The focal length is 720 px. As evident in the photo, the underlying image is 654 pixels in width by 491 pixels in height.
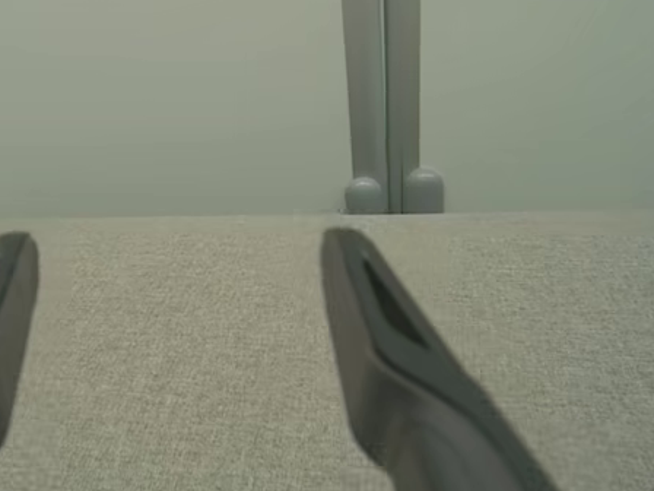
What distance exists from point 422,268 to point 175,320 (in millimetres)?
125

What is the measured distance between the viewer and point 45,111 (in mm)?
693

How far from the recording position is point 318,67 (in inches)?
25.97

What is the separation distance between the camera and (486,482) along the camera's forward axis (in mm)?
76

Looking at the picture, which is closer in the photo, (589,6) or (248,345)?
(248,345)

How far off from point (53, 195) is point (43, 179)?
2.2 centimetres

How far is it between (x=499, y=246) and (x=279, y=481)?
18.8cm

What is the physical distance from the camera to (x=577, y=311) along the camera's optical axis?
13.54 inches

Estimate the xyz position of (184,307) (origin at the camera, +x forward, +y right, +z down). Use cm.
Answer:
(34.8, -6.8, 3.0)

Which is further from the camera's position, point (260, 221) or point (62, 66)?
point (62, 66)

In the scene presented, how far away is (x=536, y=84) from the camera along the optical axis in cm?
66.7

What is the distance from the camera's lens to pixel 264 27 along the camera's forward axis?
64.1 cm

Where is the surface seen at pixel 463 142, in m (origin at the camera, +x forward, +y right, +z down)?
(0.701, 0.121, -0.096)

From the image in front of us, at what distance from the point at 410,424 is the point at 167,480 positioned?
7.79 inches

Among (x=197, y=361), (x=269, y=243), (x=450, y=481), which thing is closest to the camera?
(x=450, y=481)

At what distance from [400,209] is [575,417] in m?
0.47

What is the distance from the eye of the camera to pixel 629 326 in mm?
334

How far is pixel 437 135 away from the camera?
0.70 m

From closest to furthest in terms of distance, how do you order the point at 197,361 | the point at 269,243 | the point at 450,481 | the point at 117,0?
the point at 450,481 → the point at 197,361 → the point at 269,243 → the point at 117,0

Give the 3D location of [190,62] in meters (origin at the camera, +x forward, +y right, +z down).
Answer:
(0.659, -0.125, -0.173)

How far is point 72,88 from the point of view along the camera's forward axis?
67.8 cm

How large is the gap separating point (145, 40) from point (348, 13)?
0.19m
